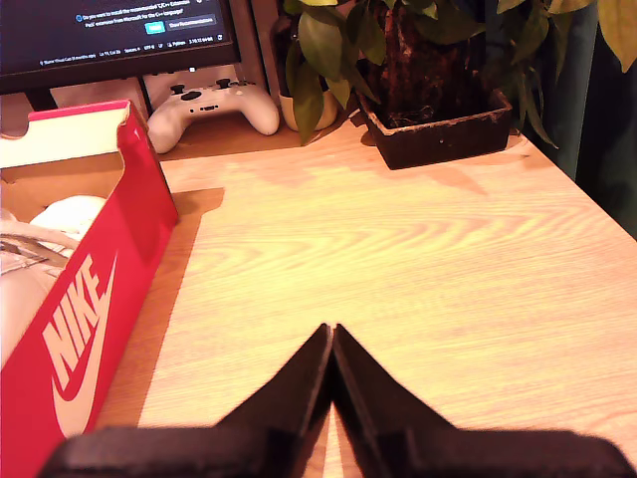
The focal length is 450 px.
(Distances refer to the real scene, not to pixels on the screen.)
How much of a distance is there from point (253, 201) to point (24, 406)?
0.26 metres

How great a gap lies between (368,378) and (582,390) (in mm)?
186

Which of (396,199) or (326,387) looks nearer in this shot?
(326,387)

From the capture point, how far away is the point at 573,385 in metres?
0.23

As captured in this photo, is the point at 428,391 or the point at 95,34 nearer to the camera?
the point at 428,391

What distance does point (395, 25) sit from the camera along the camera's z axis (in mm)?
420

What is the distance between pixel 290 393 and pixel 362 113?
0.44m

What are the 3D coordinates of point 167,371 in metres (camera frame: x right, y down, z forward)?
(-0.096, 0.081, 0.277)

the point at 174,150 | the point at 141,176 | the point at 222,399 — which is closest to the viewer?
the point at 222,399

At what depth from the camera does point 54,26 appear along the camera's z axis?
0.39m

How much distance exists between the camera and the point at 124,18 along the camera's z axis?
0.39 metres

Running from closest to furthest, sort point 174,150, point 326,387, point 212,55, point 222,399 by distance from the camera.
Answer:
point 326,387, point 222,399, point 212,55, point 174,150

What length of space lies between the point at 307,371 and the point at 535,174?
1.170 feet

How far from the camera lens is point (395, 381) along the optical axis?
9.6cm

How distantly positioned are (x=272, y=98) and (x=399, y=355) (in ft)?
1.25

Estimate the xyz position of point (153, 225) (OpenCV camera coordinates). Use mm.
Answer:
(-137, -11, 365)

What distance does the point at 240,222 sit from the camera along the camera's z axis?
0.40 meters

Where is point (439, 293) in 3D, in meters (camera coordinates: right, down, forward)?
(0.075, 0.036, 0.297)

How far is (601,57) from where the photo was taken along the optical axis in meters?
0.51

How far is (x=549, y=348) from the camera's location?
252mm

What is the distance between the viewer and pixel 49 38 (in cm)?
39.9

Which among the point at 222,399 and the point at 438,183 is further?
the point at 438,183

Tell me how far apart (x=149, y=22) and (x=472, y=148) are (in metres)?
0.31
